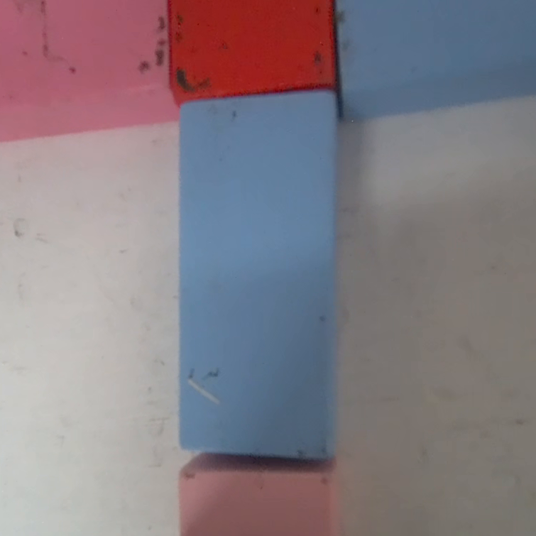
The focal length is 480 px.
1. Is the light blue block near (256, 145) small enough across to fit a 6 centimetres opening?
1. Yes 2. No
1. Yes
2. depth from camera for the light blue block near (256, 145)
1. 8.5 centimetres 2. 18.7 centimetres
1. 8.5 centimetres
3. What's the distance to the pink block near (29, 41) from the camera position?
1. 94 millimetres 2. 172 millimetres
1. 94 millimetres
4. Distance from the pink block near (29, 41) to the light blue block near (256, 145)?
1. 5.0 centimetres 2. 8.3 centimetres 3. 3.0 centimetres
1. 5.0 centimetres
